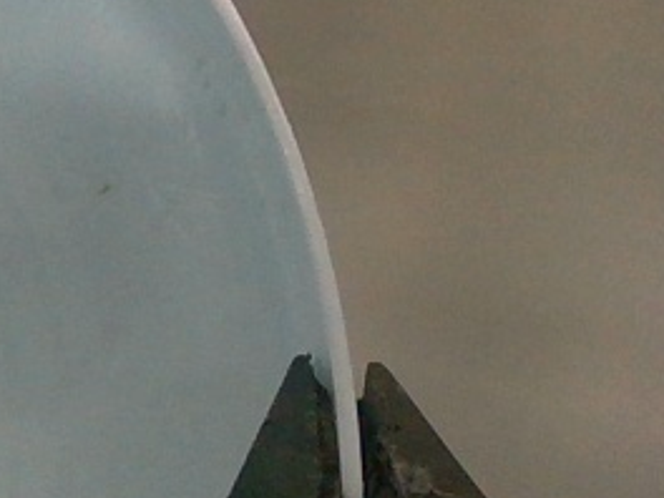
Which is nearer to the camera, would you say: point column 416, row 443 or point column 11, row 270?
Point column 416, row 443.
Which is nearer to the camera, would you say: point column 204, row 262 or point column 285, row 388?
Point column 285, row 388.
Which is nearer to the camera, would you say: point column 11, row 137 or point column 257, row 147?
Point column 257, row 147.
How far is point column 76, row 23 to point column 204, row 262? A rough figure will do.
3 cm.
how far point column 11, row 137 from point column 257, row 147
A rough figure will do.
4 cm.
